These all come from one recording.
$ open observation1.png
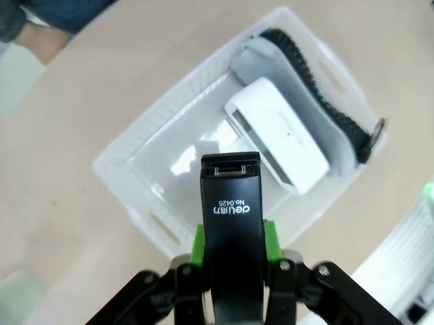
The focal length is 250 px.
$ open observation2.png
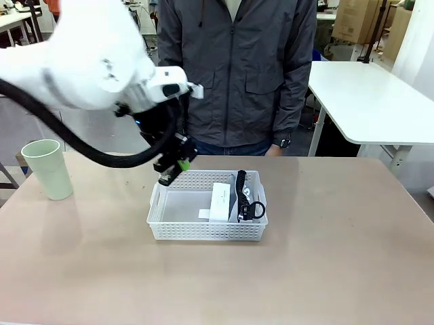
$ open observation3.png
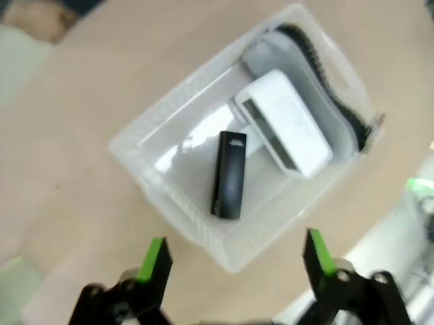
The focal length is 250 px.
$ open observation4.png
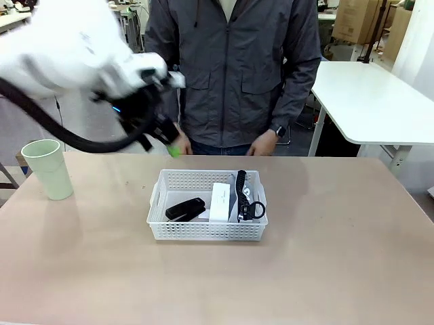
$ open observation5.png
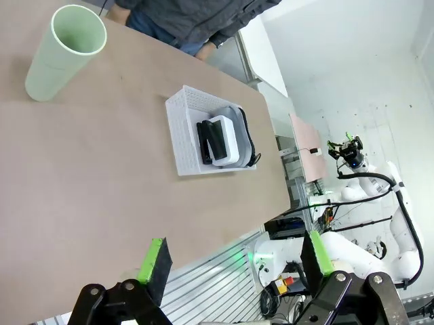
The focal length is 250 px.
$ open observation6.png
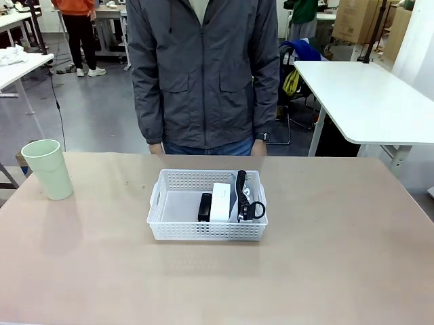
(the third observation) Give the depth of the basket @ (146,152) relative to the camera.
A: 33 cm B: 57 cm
A: 33 cm
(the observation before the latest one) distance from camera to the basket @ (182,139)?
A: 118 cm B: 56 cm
B: 56 cm
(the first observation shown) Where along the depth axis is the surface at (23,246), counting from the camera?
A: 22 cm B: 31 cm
B: 31 cm
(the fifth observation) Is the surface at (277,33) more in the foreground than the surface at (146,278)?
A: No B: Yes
A: No
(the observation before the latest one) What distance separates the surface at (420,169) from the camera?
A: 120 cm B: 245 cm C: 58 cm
B: 245 cm
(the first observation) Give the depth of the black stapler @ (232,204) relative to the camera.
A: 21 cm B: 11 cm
B: 11 cm
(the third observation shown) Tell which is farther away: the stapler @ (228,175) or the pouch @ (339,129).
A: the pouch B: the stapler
B: the stapler
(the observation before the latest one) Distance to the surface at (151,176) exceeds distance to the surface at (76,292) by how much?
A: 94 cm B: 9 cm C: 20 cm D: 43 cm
C: 20 cm
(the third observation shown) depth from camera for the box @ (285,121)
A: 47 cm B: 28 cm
B: 28 cm
